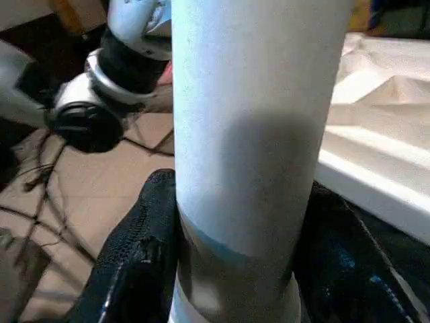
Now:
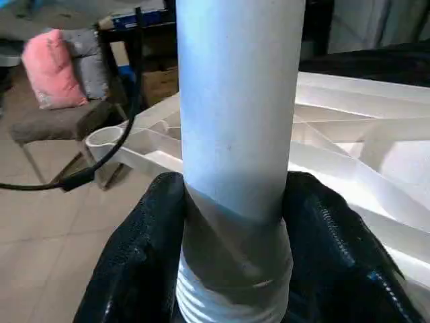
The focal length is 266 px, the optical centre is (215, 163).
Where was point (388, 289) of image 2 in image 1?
on the gripper
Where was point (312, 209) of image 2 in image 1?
on the gripper
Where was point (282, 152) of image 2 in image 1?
moved
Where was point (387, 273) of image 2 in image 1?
on the gripper
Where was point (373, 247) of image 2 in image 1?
on the gripper
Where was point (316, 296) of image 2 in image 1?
on the gripper
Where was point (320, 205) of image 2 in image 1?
on the gripper
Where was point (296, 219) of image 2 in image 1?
on the gripper
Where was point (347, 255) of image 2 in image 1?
on the gripper
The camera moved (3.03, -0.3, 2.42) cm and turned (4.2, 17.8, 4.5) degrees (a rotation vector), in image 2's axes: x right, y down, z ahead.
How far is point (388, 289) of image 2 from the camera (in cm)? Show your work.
In image 1: it moves with the camera, so can't triangulate
Depth ~ 5.5 cm
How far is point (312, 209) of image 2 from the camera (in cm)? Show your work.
In image 1: it moves with the camera, so can't triangulate
Depth ~ 7.9 cm
